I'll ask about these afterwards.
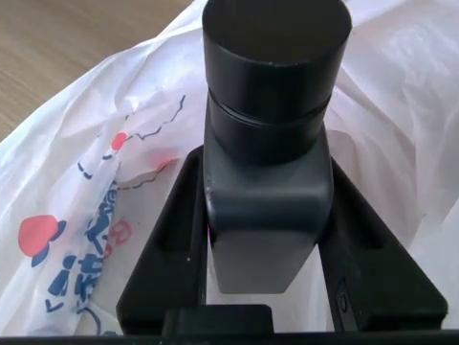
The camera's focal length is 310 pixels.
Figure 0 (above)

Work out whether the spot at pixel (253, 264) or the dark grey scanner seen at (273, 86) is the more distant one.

The spot at pixel (253, 264)

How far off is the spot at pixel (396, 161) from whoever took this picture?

18 centimetres

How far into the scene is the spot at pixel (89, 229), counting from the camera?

21 centimetres

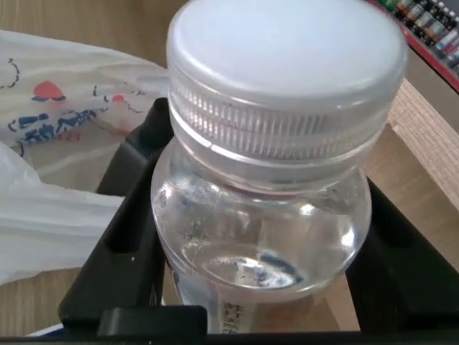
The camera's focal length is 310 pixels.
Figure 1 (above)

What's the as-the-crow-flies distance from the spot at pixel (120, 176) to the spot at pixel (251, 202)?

24 centimetres

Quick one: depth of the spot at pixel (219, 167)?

7 centimetres

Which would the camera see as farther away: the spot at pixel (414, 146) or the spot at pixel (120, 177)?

The spot at pixel (120, 177)

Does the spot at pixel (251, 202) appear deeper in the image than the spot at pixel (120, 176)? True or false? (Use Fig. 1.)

False

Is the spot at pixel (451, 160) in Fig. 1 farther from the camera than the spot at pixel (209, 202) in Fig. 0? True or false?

True

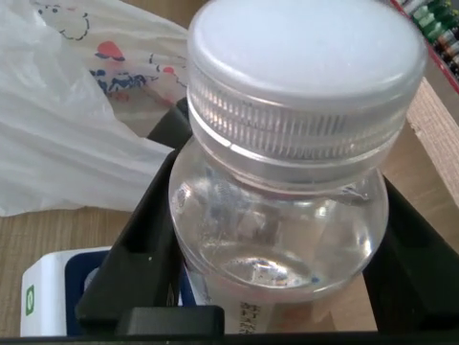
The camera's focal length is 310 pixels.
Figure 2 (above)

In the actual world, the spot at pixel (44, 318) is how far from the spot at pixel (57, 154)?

11 centimetres

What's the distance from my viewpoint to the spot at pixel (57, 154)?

23 centimetres

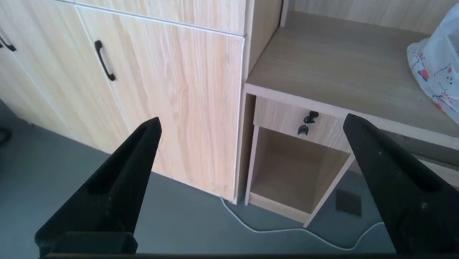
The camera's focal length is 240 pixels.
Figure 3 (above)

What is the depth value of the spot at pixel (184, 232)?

105 centimetres

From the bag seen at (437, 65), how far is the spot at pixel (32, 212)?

160 centimetres

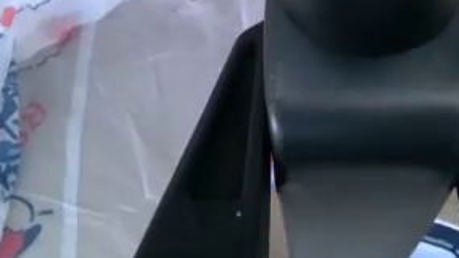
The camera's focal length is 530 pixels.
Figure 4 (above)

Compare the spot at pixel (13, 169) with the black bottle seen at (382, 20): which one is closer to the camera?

The black bottle seen at (382, 20)

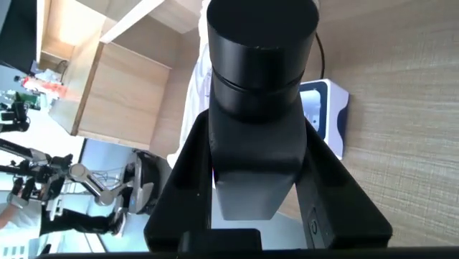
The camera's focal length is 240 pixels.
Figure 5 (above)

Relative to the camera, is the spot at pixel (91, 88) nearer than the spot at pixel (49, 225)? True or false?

True

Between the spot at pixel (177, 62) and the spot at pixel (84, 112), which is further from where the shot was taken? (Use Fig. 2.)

The spot at pixel (177, 62)

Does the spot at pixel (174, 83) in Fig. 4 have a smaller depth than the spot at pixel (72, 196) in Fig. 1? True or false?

False

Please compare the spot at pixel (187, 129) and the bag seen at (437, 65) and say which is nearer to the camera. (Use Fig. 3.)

The bag seen at (437, 65)

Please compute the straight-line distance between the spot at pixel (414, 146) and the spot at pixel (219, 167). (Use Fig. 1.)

17 centimetres

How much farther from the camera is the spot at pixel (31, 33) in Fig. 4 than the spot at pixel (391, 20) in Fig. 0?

21 centimetres

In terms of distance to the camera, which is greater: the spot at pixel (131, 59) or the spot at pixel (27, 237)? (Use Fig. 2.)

The spot at pixel (131, 59)

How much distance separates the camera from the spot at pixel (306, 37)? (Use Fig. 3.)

70 centimetres

